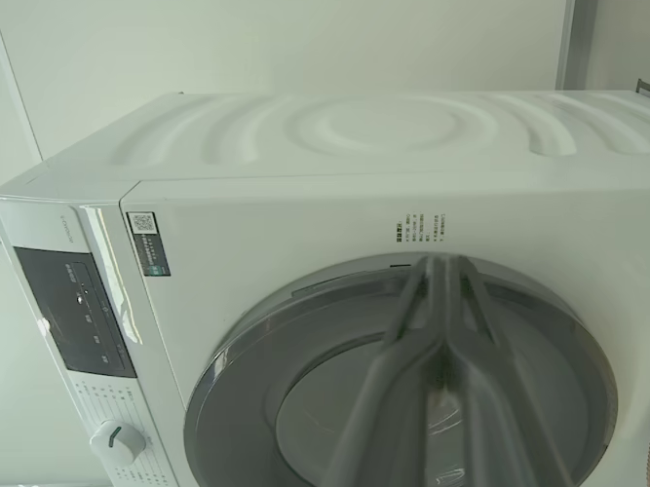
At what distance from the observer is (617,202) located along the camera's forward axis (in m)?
0.417

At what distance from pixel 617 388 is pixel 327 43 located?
0.852 meters

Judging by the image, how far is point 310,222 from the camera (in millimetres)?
464

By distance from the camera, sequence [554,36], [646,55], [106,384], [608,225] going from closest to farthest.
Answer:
[608,225] → [106,384] → [646,55] → [554,36]

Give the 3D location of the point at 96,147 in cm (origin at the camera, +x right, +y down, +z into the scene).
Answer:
(-25.3, -10.8, 60.6)

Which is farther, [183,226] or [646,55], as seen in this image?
[646,55]

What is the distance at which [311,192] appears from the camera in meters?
0.460

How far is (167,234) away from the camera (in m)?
0.483

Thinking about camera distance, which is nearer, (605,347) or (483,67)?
(605,347)

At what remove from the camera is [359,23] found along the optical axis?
998 mm

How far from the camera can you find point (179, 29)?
1061 millimetres

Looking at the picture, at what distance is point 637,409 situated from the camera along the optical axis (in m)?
0.510

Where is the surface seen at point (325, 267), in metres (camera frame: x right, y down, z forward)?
(0.001, 0.023, 0.479)

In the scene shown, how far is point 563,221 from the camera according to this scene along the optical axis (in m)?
0.431

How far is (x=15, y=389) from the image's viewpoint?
4.889 feet

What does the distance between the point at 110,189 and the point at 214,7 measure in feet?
2.243

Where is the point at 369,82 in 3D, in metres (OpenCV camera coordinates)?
(0.097, -0.347, 1.039)

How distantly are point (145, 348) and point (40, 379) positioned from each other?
1.130 metres

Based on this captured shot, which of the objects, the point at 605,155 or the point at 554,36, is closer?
the point at 605,155

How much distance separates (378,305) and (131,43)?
912mm

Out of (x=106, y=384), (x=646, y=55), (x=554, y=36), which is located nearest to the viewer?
(x=106, y=384)

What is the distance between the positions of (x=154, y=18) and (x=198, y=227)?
0.762 meters

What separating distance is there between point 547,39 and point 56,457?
177.2cm
